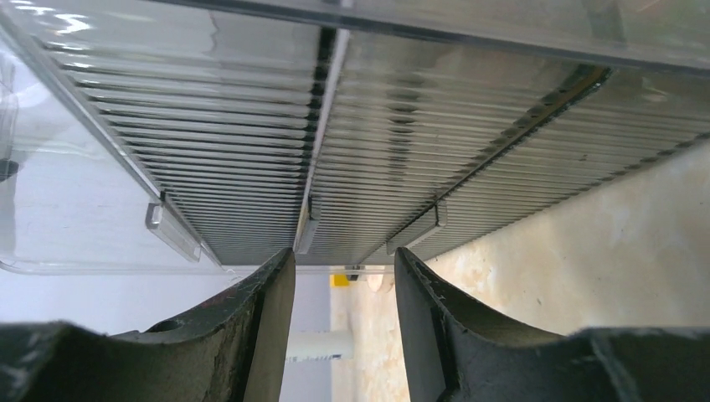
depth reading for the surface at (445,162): 106 millimetres
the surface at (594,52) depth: 63 millimetres
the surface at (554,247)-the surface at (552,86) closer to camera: the surface at (552,86)
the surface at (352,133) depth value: 88 millimetres
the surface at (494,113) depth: 82 millimetres
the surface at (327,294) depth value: 875 millimetres
